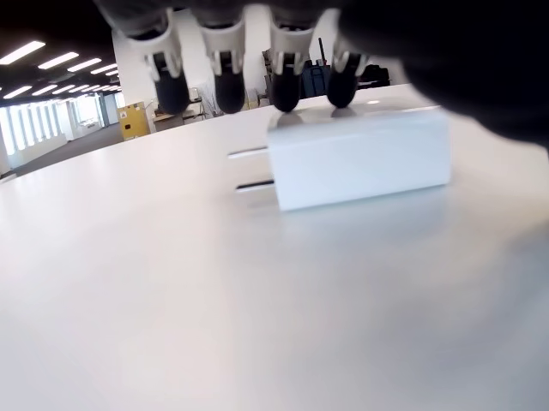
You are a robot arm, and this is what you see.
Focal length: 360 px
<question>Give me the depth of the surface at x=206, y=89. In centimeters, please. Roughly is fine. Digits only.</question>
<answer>662</answer>
